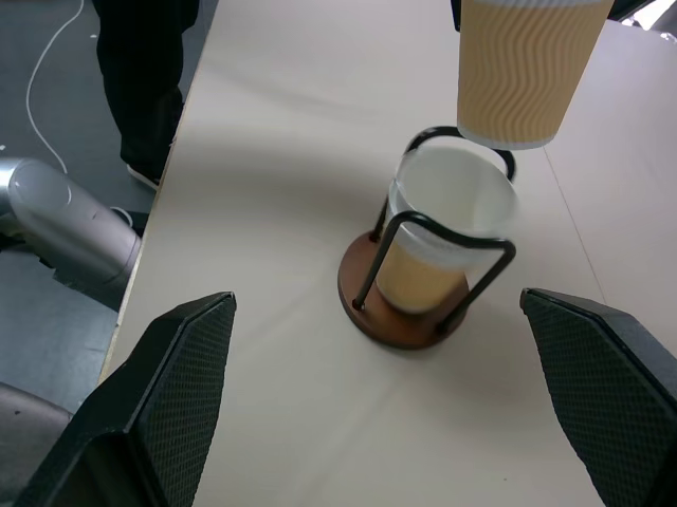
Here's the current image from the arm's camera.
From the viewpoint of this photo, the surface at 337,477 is 25 centimeters away.
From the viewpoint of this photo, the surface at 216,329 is 9 centimeters away.
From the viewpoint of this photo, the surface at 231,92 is 42 centimeters away.
